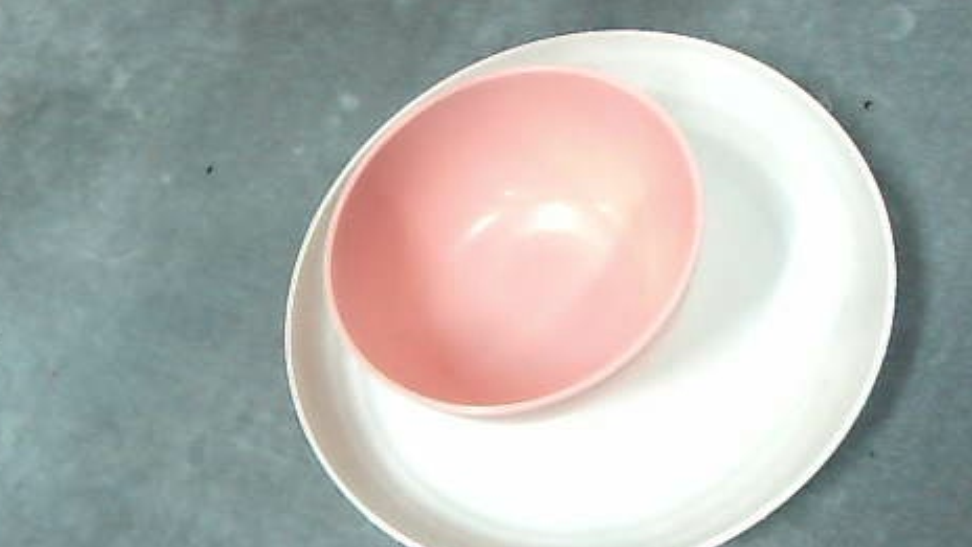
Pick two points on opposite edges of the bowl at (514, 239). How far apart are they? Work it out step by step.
True span ≈ 11.7 cm
Edge pixels: (332, 237), (696, 237)
Span in pixels = 696 - 332 = 364 px
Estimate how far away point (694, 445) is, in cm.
30.1
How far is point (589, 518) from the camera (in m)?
0.301
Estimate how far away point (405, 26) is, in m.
0.403
